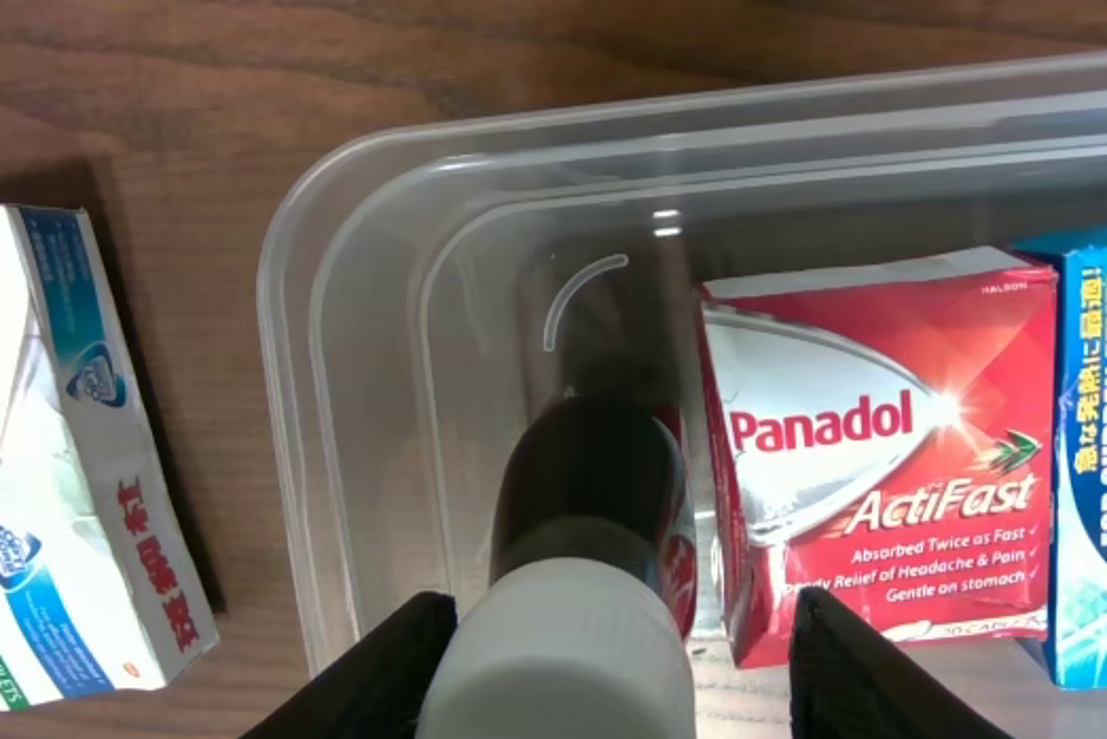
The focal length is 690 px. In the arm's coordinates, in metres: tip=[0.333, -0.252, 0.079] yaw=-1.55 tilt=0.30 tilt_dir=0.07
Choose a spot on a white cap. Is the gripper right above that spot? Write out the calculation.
White cap: at (561, 685)
Going straight down, the gripper lands at: (600, 626)
Offset right in the image ≈ -0.003 m
Offset up in the image ≈ 0.008 m, after correcting for the viewing angle (in raw pixels, the point is below the landing spot)
Image right, in the arm's axes = (cos(yaw), sin(yaw)) = (cos(-1.55), sin(-1.55)) = (0.021, -1.000)
Image up, in the arm's axes = (-sin(yaw), cos(yaw)) = (1.000, 0.021)
Move = offset right × image right + offset up × image up = -0.003 × (0.021, -1.000) + 0.008 × (1.000, 0.021) = (0.008, 0.003) m
Goal = tip + move = (0.333, -0.252) + (0.008, 0.003) = (0.341, -0.249) m
Distance to move = √(0.008² + 0.003²) = 0.009 m
Lined up (within 0.02 m)? 0.009 < 0.02, so yes
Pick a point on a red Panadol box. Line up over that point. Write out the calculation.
Red Panadol box: at (881, 361)
Going straight down, the gripper lands at: (600, 626)
Offset right in the image ≈ 0.055 m
Offset up in the image ≈ 0.032 m
Image right, in the arm's axes = (cos(yaw), sin(yaw)) = (cos(-1.55), sin(-1.55)) = (0.021, -1.000)
Image up, in the arm's axes = (-sin(yaw), cos(yaw)) = (1.000, 0.021)
Move = offset right × image right + offset up × image up = 0.055 × (0.021, -1.000) + 0.032 × (1.000, 0.021) = (0.033, -0.054) m
Goal = tip + move = (0.333, -0.252) + (0.033, -0.054) = (0.366, -0.306) m
Distance to move = √(0.033² + (-0.054)²) = 0.063 m
Lined up before moving (within 0.02 m)? 0.063 ≥ 0.02, so no
